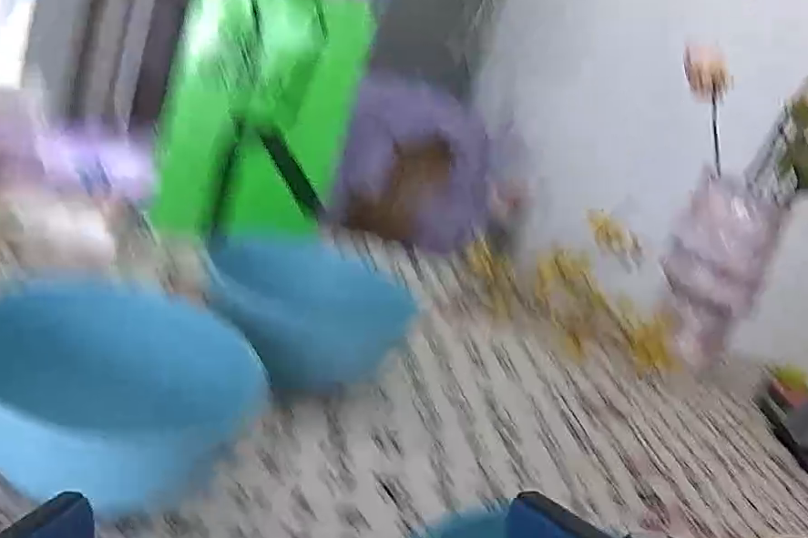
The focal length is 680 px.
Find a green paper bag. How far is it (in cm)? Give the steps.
Pixel: (271, 52)
Edge pixels: (168, 88), (345, 135)
Size in pixels = √((345 - 168)² + (135 - 88)²) = 183 px
True size ≈ 17.8 cm
Distance from the camera = focal length × true size / size in pixels = 680 × 17.8 / 183 = 66.1 cm
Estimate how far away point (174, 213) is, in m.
0.669
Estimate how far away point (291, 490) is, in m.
0.359
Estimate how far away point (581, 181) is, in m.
1.837
